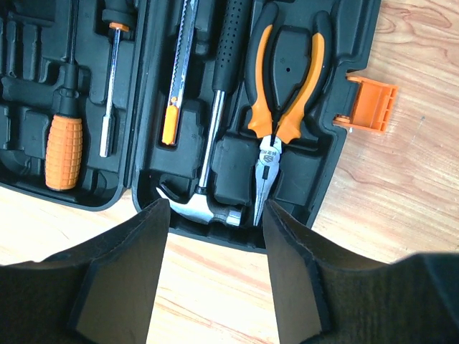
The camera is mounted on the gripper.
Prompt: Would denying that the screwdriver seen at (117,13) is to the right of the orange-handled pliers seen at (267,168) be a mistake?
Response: no

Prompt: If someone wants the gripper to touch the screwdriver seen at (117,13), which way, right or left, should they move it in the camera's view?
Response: left

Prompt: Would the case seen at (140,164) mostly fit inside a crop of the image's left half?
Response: yes

